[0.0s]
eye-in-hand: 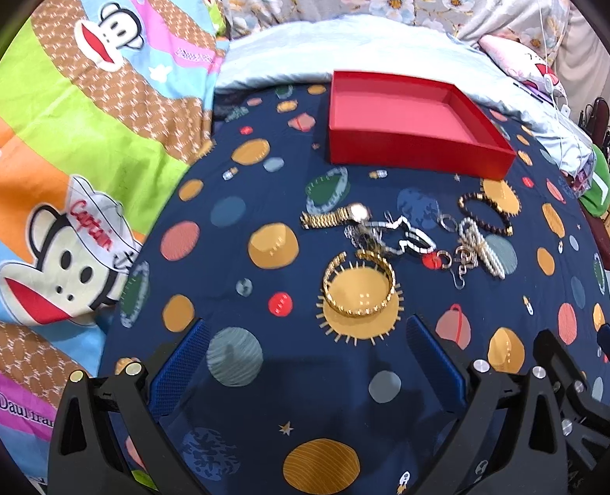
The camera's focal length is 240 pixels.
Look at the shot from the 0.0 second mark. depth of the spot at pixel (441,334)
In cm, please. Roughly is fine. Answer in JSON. {"value_cm": 16}
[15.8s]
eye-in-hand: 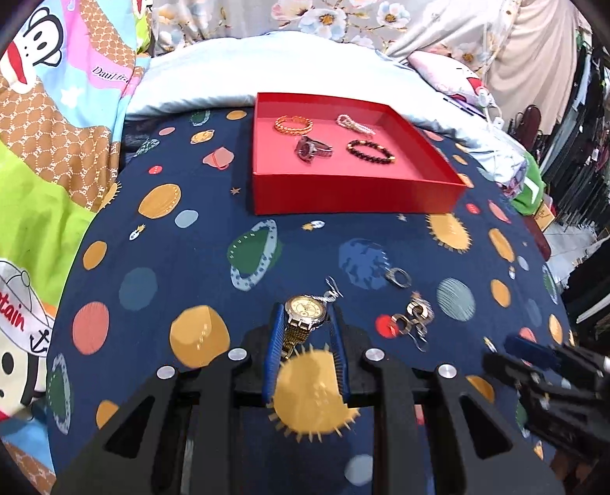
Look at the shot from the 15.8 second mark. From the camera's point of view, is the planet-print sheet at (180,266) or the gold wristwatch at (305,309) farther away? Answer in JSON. {"value": "planet-print sheet"}
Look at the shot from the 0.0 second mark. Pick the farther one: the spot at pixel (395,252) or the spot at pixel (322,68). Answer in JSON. {"value": "spot at pixel (322,68)"}
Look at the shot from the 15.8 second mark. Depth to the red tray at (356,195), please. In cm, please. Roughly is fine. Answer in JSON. {"value_cm": 22}
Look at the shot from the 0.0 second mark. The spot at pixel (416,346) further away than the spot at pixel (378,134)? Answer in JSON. {"value": false}
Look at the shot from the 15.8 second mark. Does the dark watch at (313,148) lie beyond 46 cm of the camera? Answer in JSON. {"value": false}
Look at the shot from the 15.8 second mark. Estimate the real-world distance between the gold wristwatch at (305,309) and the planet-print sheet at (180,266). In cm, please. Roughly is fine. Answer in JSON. {"value_cm": 12}
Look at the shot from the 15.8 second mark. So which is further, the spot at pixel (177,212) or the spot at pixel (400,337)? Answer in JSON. {"value": "spot at pixel (177,212)"}
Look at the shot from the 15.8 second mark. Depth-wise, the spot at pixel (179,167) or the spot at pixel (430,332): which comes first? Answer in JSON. {"value": "spot at pixel (430,332)"}
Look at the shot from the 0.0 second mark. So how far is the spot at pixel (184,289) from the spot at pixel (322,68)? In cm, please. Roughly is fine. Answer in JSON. {"value_cm": 47}
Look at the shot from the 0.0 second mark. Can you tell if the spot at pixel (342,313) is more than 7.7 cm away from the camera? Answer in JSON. {"value": true}
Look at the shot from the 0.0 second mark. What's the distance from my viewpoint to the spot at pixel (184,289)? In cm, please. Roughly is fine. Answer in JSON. {"value_cm": 20}
